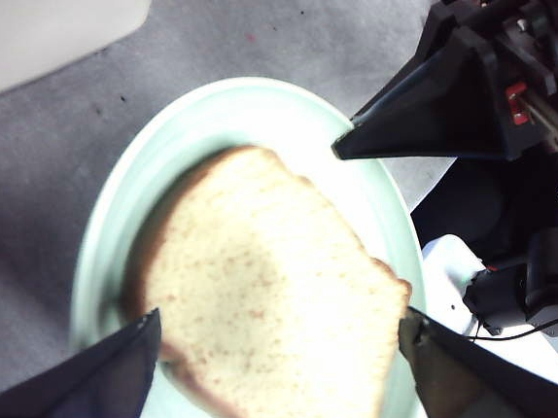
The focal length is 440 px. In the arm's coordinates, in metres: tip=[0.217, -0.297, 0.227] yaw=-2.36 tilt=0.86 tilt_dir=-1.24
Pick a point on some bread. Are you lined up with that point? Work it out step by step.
Bread: pixel (265, 311)
Going straight down, the gripper lands at: (243, 338)
Gap right in the picture ≈ 0.008 m
Gap up in the picture ≈ 0.010 m
Picture right, in the arm's axes = (cos(yaw), sin(yaw)) = (cos(-2.36), sin(-2.36)) = (-0.710, -0.704)
Picture up, in the arm's axes = (-sin(yaw), cos(yaw)) = (0.704, -0.710)
Move = gap right · picture right + gap up · picture up = 0.008 · (-0.710, -0.704) + 0.010 · (0.704, -0.710) = (0.001, -0.013) m
Goal = tip + move = (0.217, -0.297) + (0.001, -0.013) = (0.218, -0.310) m
Distance to move = √(0.001² + (-0.013)²) = 0.013 m
Lined up (within 0.02 m)? 0.013 < 0.02, so yes
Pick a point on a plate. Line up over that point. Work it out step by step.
Plate: pixel (110, 224)
Going straight down, the gripper lands at: (243, 338)
Gap right in the picture ≈ -0.050 m
Gap up in the picture ≈ 0.032 m
Picture right, in the arm's axes = (cos(yaw), sin(yaw)) = (cos(-2.36), sin(-2.36)) = (-0.710, -0.704)
Picture up, in the arm's axes = (-sin(yaw), cos(yaw)) = (0.704, -0.710)
Move = gap right · picture right + gap up · picture up = -0.050 · (-0.710, -0.704) + 0.032 · (0.704, -0.710) = (0.058, 0.012) m
Goal = tip + move = (0.217, -0.297) + (0.058, 0.012) = (0.275, -0.285) m
Distance to move = √(0.058² + 0.012²) = 0.059 m
Lined up to begin with (within 0.02 m)? 0.059 ≥ 0.02, so no
